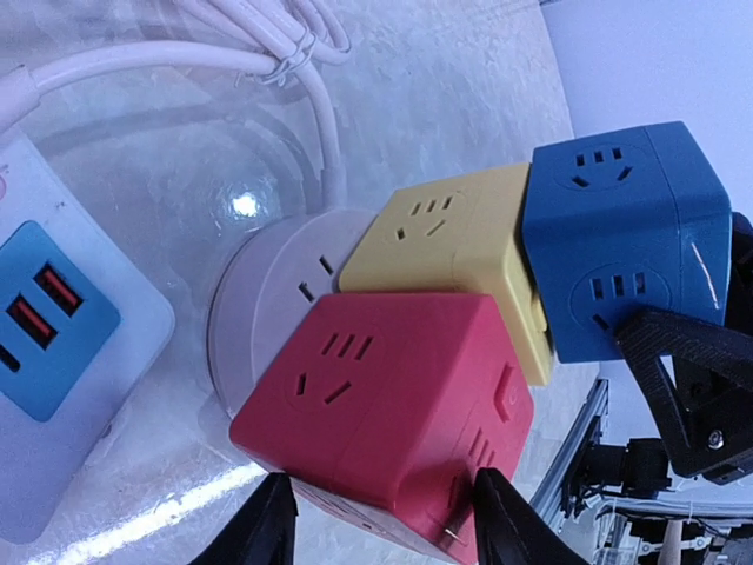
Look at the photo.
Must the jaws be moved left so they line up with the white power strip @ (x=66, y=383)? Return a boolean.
true
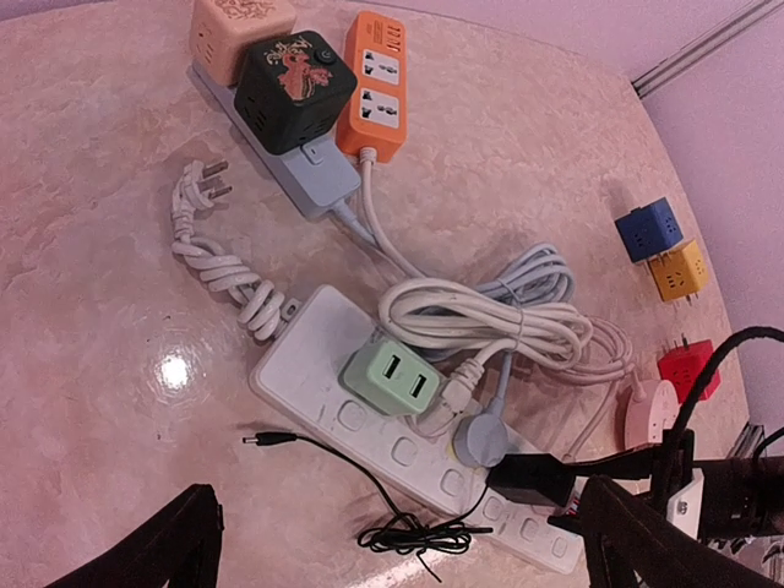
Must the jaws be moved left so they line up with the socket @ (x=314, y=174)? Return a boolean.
true
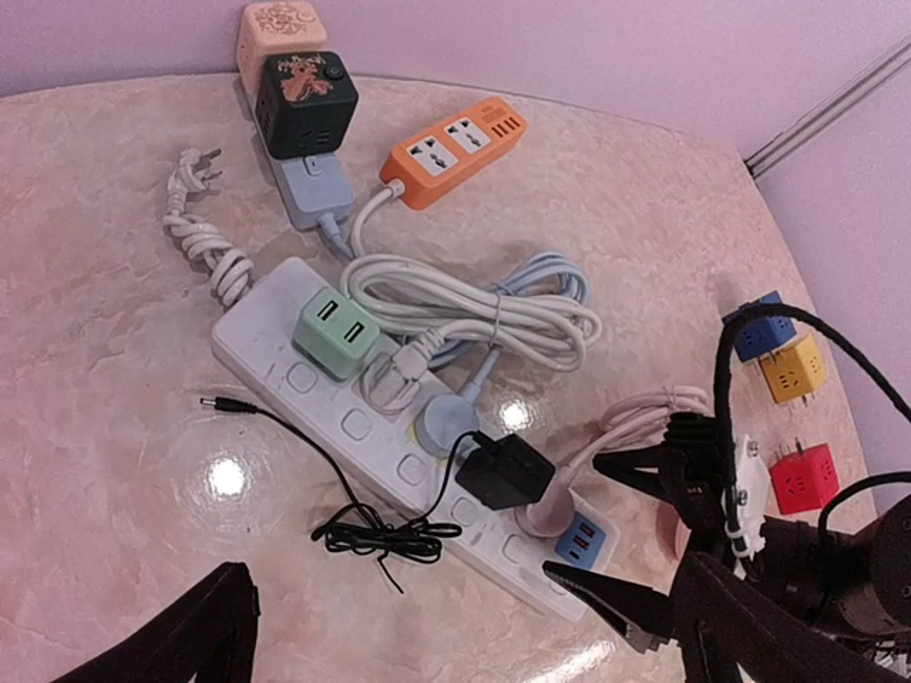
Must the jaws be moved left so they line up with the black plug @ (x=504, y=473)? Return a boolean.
false
